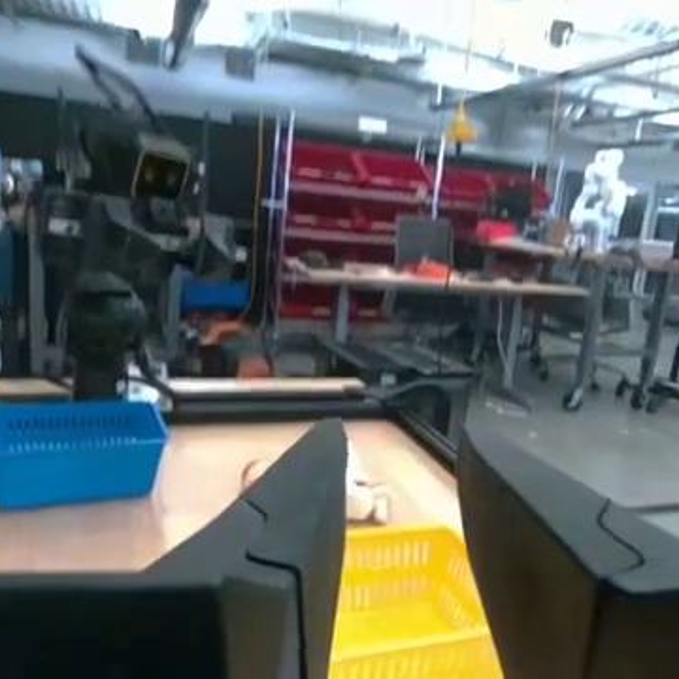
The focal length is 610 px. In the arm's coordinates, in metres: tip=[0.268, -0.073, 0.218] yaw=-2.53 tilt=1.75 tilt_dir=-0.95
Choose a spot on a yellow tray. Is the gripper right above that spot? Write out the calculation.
Yellow tray: pixel (393, 566)
Going straight down, the gripper lands: below the image
Offset right in the image ~ 0.039 m
Offset up in the image ~ 0.278 m
Image right, in the arm's axes = (cos(yaw), sin(yaw)) = (cos(-2.53), sin(-2.53)) = (-0.819, -0.574)
Image up, in the arm's axes = (-sin(yaw), cos(yaw)) = (0.574, -0.819)
Move = offset right * image right + offset up * image up = 0.039 * (-0.819, -0.574) + 0.278 * (0.574, -0.819) = (0.128, -0.250) m
Goal = tip + move = (0.268, -0.073) + (0.128, -0.250) = (0.396, -0.323) m
Distance to move = sqrt(0.128**2 + (-0.250)**2) = 0.281 m
Lined up (within 0.02 m)? 0.281 >= 0.02, so no
